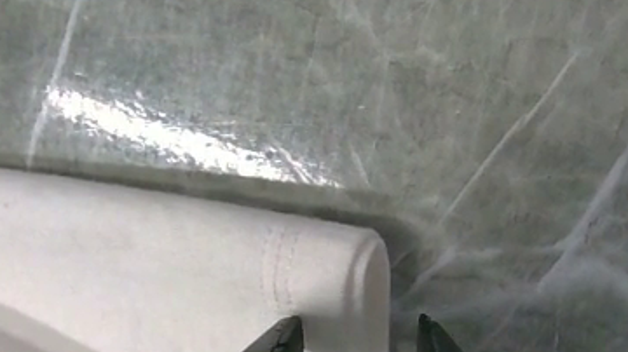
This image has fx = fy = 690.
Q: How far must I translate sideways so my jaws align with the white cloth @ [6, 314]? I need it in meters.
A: The arm's lateral step to align the jaws with the white cloth is 0.096 metres left.
